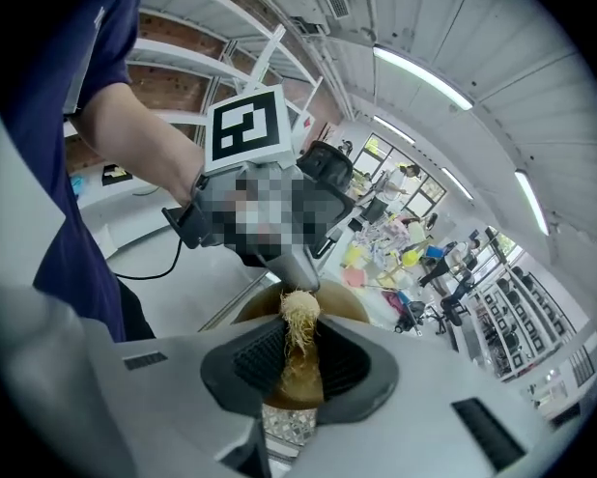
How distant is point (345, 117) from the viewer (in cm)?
364.4

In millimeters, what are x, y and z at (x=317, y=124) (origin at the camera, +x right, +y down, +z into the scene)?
(432, -2775, 2986)

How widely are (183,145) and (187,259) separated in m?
1.25

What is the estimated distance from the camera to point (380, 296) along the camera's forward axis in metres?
0.61

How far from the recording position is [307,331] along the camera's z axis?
0.293 feet

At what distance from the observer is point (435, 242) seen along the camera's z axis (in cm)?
381.3

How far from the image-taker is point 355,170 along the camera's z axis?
4.37m

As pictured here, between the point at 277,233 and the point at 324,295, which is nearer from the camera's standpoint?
the point at 277,233

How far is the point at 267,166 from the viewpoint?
4.29 inches

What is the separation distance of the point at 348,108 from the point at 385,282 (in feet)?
14.21

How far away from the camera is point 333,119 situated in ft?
10.90

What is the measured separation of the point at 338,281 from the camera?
587mm

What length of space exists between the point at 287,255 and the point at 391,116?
400.3 cm

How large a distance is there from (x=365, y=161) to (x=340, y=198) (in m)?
4.56

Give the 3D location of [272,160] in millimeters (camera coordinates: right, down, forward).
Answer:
(-20, -59, 103)

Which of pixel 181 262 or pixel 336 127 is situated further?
pixel 336 127

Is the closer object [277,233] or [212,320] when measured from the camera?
[277,233]
